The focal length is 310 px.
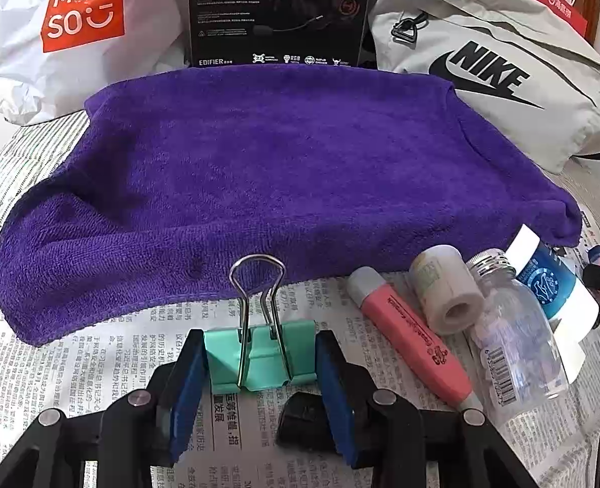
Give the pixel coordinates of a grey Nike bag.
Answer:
[498, 61]

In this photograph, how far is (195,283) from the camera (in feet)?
0.398

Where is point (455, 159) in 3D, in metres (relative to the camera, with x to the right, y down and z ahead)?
(0.137, -0.073, 0.240)

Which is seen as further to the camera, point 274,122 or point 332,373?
point 274,122

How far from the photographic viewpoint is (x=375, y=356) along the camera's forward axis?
0.414ft

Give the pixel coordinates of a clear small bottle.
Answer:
(513,339)

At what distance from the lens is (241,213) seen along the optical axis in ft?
0.542

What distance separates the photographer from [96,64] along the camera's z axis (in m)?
0.218

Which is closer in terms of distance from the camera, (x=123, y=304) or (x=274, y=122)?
(x=123, y=304)

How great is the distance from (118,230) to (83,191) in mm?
29

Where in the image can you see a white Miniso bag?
[79, 6]

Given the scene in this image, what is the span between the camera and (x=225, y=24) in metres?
0.284

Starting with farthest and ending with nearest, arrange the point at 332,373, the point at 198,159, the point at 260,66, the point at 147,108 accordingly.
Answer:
the point at 260,66 > the point at 147,108 > the point at 198,159 > the point at 332,373

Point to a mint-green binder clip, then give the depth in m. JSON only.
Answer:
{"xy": [261, 357], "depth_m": 0.108}

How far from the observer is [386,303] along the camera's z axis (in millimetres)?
131

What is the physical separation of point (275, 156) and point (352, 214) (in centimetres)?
9.8

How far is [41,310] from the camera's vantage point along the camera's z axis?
0.318 ft

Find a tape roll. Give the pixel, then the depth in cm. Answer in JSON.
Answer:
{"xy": [448, 291], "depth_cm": 12.0}

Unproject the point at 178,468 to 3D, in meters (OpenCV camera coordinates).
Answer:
(-0.042, 0.081, 0.084)

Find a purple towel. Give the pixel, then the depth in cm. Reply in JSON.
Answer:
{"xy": [266, 173], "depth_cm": 19.1}

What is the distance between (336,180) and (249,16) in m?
0.249

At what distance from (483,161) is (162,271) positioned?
27.3 cm

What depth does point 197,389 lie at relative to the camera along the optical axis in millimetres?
89
